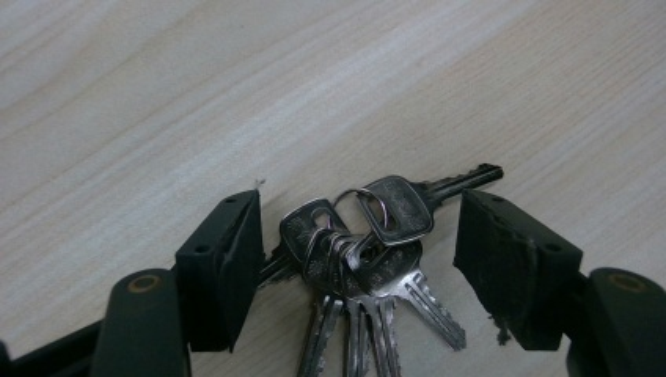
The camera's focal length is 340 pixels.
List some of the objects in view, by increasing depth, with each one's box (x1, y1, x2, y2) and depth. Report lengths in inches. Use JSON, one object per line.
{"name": "silver metal key", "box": [297, 228, 344, 377], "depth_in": 4.4}
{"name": "silver metal key", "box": [344, 240, 467, 350], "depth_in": 4.4}
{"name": "silver metal key", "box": [330, 236, 371, 377], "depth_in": 4.4}
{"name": "silver metal key", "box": [357, 163, 503, 245], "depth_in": 4.4}
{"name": "silver metal key", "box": [259, 198, 347, 287], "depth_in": 4.4}

